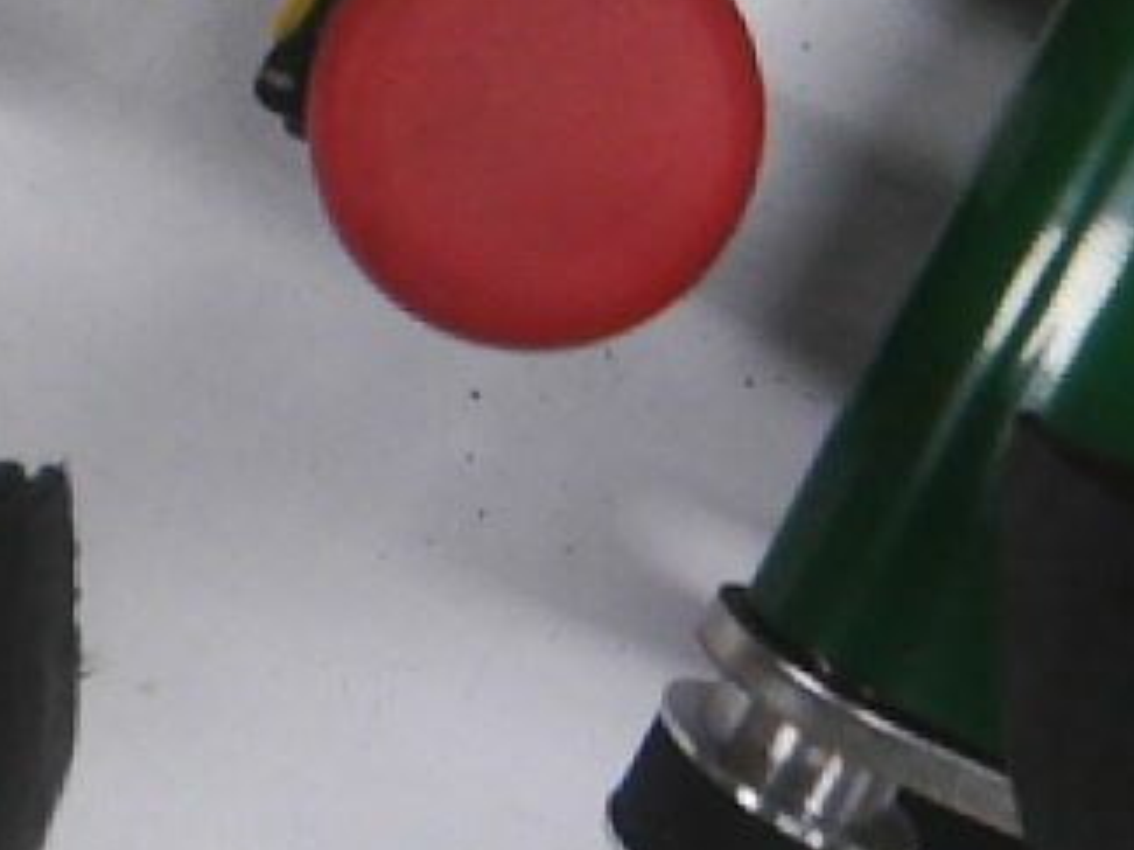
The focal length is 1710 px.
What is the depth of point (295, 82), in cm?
17.1
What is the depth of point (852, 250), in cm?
22.7
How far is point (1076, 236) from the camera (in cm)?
15.8
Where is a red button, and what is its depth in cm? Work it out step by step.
Position in the image: (533, 113)
Edges: (309, 118), (761, 118)
Size in pixels = 761 - 309 = 452 px
Actual size ≈ 3.8 cm
Distance = focal length · actual size / size in pixels = 1710 · 3.8 / 452 = 14.4 cm
